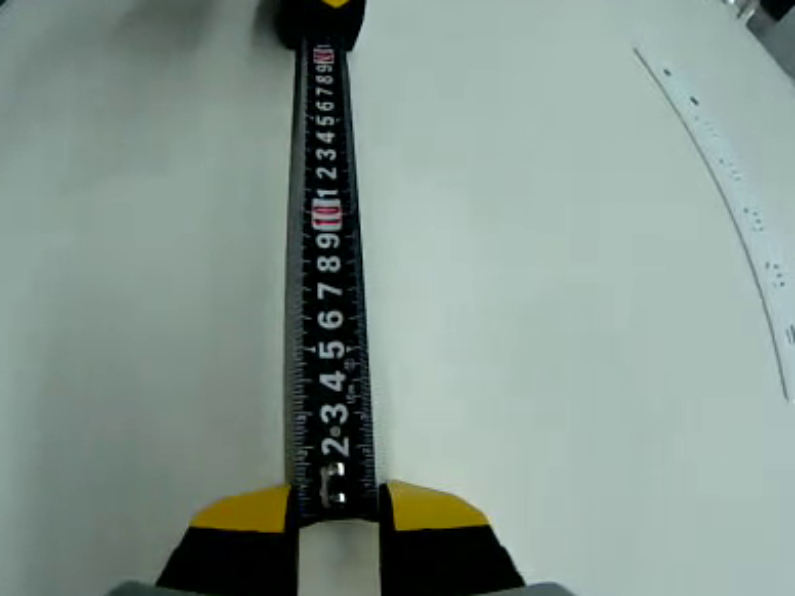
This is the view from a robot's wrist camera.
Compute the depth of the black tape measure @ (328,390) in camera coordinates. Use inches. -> 4.9 in from the camera.
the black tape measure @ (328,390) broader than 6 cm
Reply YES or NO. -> NO
